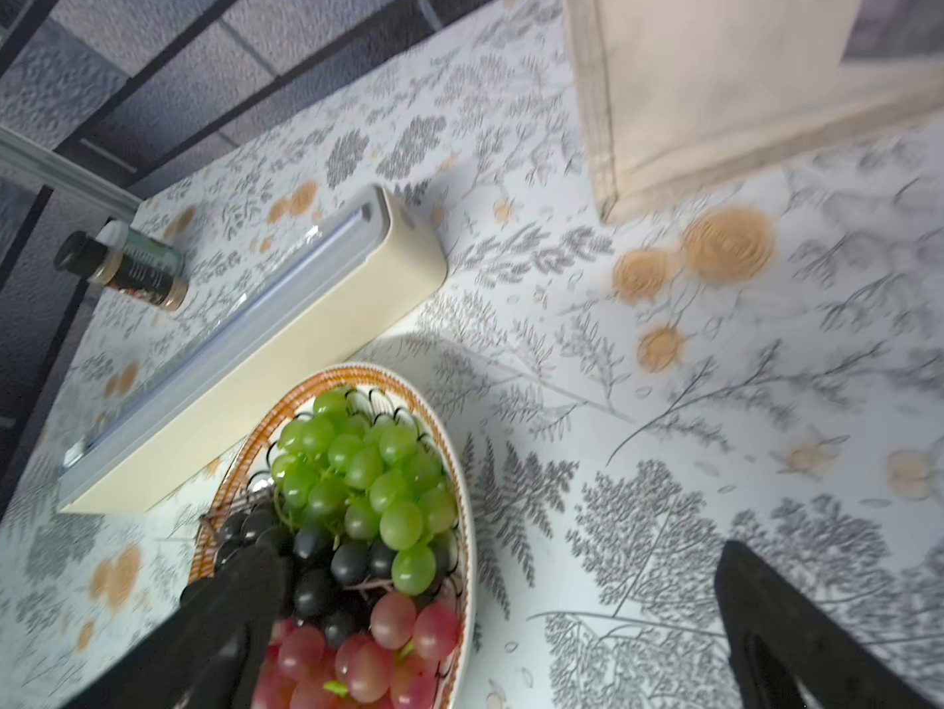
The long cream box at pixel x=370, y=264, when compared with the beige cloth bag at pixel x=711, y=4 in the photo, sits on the left.
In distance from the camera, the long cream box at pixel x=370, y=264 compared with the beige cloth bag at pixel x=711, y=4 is farther.
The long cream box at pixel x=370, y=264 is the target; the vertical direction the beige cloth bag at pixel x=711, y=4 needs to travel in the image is down.
